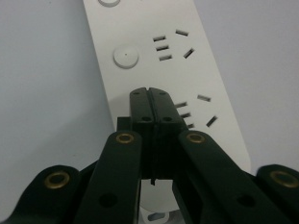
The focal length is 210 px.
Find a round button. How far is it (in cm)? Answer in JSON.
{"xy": [125, 57], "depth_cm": 12.5}
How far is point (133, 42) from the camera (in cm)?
12.8
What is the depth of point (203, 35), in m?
0.131
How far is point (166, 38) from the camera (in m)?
0.129
